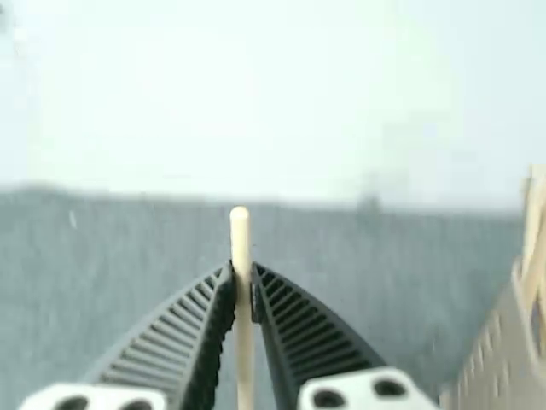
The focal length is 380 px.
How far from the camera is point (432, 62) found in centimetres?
35.1

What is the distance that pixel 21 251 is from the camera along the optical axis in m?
0.45

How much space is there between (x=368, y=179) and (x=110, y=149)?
1.033 feet

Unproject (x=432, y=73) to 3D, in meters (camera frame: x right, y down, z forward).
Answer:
(0.147, -0.122, 0.356)

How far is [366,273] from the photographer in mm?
390

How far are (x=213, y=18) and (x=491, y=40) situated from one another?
9.63 inches

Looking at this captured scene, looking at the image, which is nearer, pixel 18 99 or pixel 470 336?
pixel 470 336

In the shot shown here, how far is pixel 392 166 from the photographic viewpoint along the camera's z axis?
433 mm

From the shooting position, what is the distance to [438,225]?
1.418 ft

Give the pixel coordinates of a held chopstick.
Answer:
[240,231]

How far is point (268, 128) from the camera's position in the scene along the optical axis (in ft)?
1.39

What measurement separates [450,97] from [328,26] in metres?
0.14

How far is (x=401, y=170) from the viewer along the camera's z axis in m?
0.44

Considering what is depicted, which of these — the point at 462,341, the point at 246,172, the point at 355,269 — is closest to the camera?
the point at 462,341

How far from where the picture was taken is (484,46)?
1.105 ft

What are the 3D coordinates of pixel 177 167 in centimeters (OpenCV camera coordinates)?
(-11.9, -4.8, 48.0)

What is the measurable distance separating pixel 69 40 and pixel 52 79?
0.182 feet

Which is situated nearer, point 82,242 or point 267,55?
point 267,55
